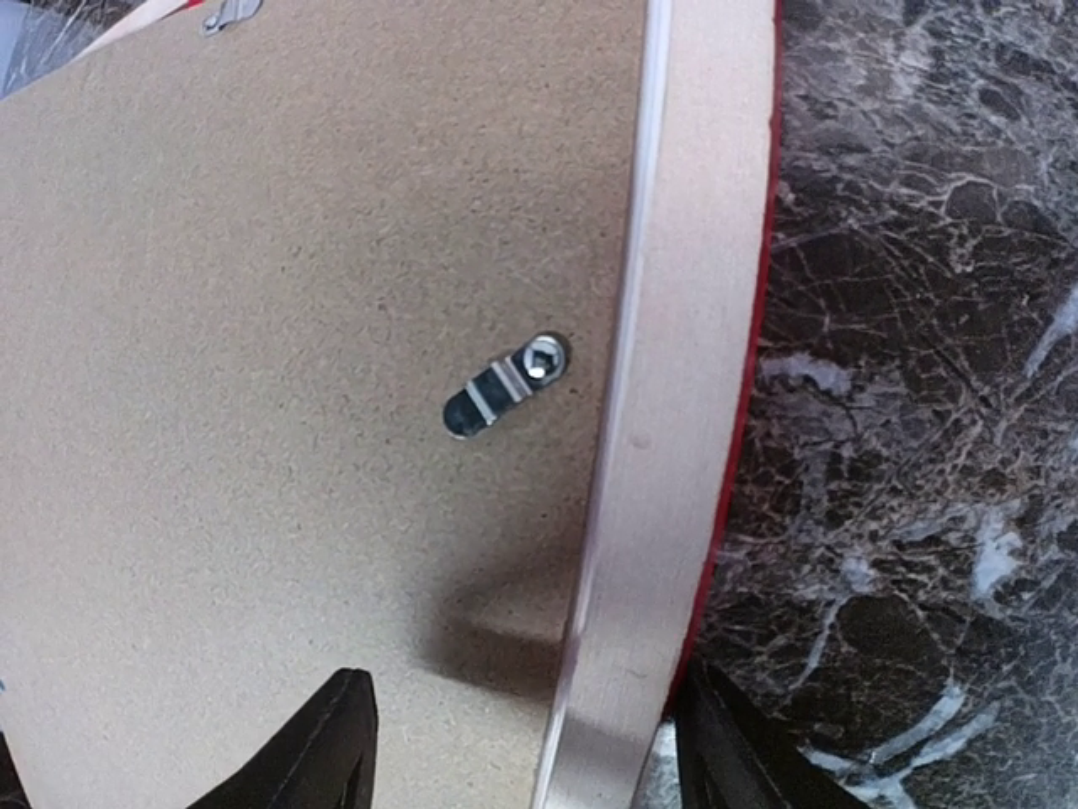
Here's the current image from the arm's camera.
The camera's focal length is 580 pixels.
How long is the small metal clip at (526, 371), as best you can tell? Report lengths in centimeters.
2.5 cm
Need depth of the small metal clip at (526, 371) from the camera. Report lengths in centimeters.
9.6 cm
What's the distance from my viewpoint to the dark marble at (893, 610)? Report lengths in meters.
0.079 m
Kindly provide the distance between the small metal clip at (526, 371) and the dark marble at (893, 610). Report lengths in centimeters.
7.6 cm
